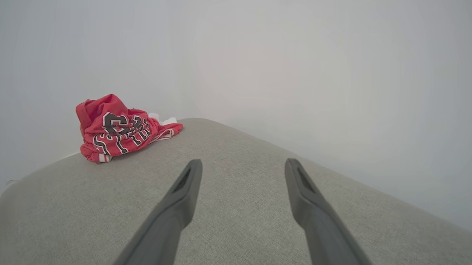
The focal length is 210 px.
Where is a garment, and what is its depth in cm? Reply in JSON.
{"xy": [120, 129], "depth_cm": 41.1}
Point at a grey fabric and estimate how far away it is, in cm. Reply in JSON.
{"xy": [72, 211], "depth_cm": 30.4}
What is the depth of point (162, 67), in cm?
93.3
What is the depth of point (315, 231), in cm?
7.0
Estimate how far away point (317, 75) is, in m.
0.488
